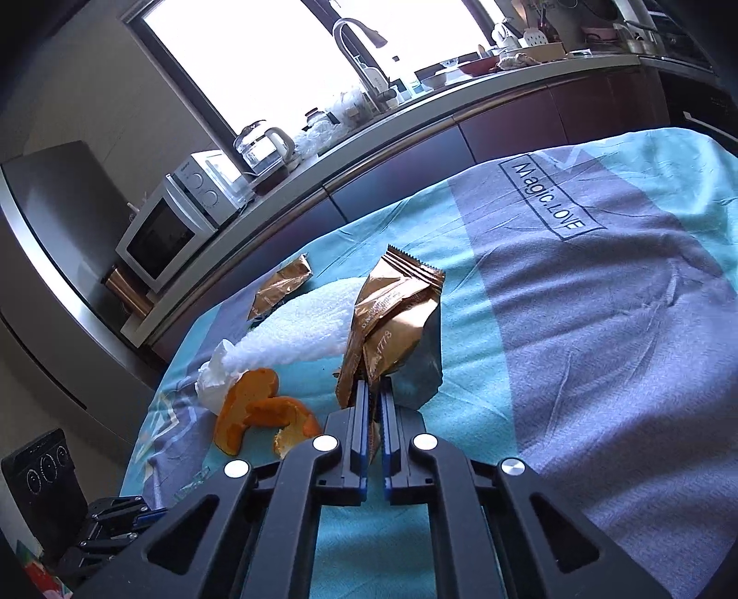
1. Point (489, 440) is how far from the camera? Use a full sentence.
Looking through the camera, point (489, 440) is about 110 mm away.
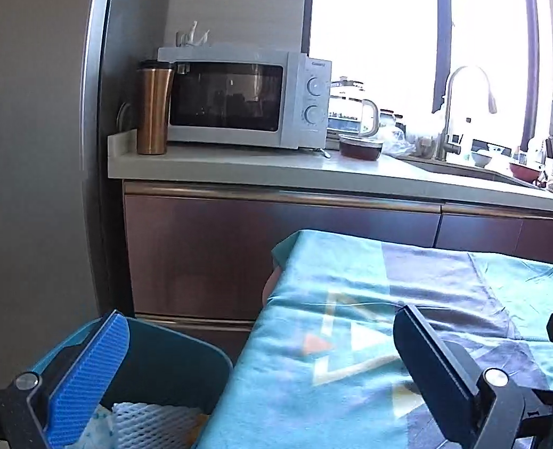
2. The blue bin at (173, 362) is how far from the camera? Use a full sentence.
Looking through the camera, the blue bin at (173, 362) is about 339 mm away.
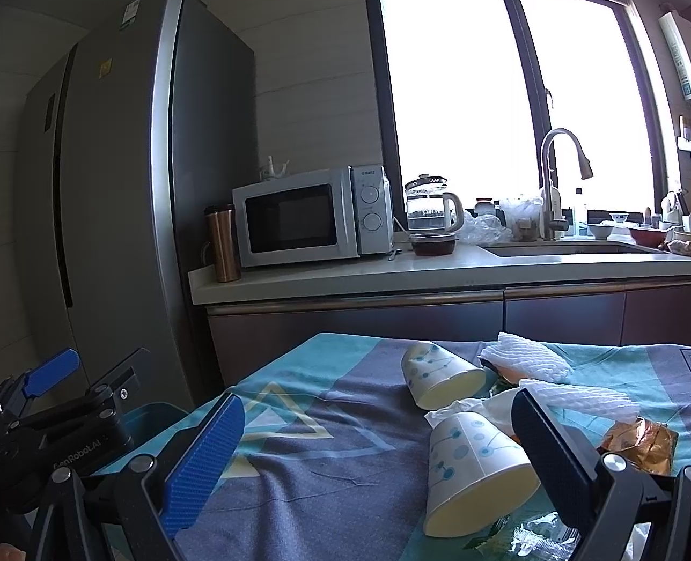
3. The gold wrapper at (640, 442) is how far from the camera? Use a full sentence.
Looking through the camera, the gold wrapper at (640, 442) is about 158 mm away.
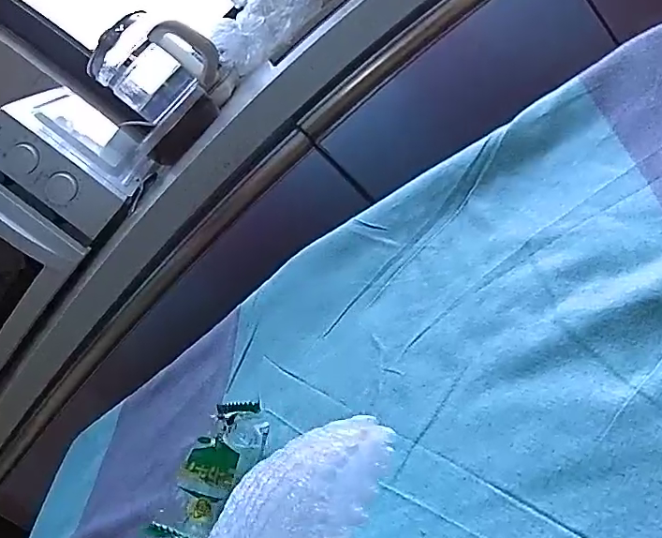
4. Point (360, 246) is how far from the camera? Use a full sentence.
Looking through the camera, point (360, 246) is about 317 mm away.
